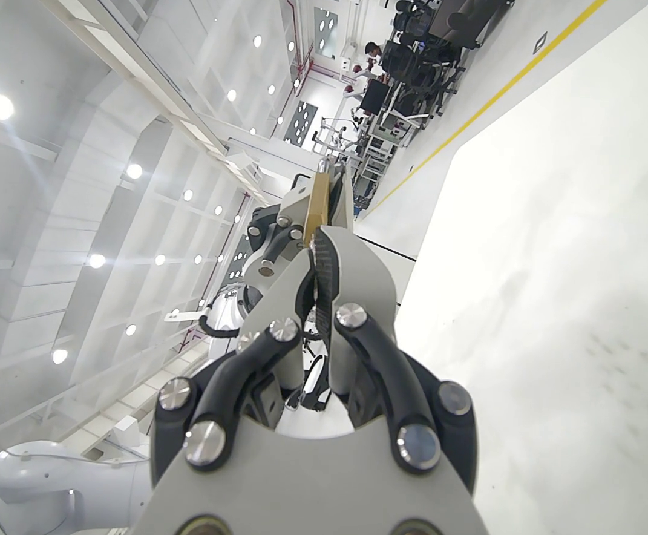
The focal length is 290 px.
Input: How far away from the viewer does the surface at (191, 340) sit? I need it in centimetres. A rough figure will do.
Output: 614 cm.
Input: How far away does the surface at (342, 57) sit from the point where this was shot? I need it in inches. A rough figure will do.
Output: 226 in.
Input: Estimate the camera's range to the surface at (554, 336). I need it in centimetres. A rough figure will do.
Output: 24 cm.
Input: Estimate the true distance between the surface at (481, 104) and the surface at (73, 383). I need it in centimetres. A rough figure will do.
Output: 586 cm.
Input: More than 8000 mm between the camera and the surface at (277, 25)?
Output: No.
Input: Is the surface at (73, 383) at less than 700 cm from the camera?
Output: Yes.
